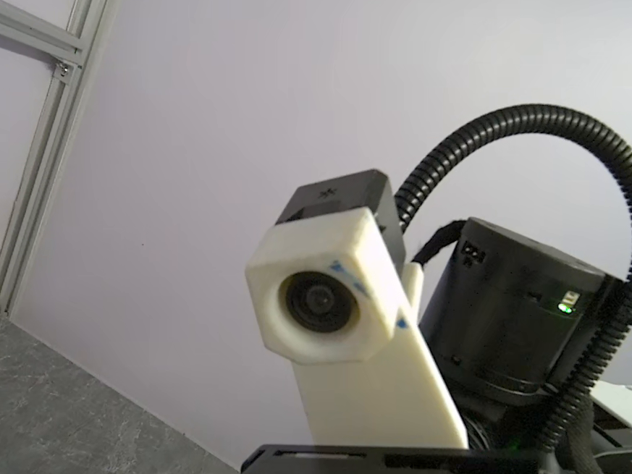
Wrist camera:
From the viewpoint of this photo, the spot at [394, 322] is 5 in away.
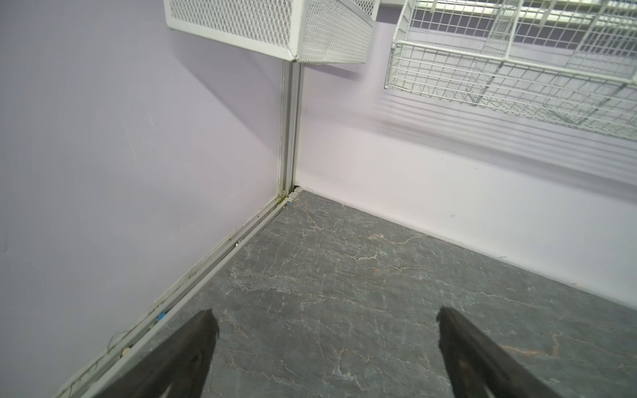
From the viewpoint of this photo, the spot at [291, 132] is 20 in away.
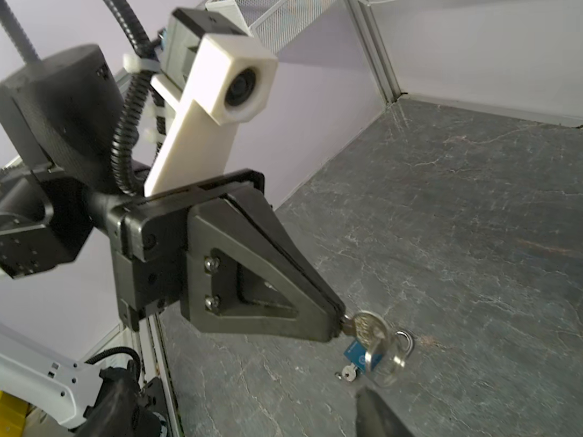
From the viewpoint of this photo, the spot at [447, 230] is 22 in away.
